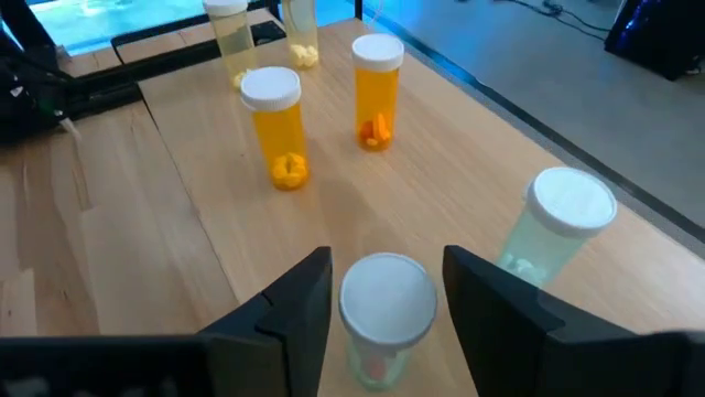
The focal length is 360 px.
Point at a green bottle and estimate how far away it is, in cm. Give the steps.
Pixel: (383, 320)
Edge pixels: (343, 321), (433, 321)
Size in pixels = 433 − 343 = 90 px
True size ≈ 2.3 cm
Distance from the camera = focal length × true size ÷ size in pixels = 360 × 2.3 ÷ 90 = 9.2 cm
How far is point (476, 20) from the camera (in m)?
2.45
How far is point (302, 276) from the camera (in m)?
0.08
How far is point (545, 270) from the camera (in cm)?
13.8
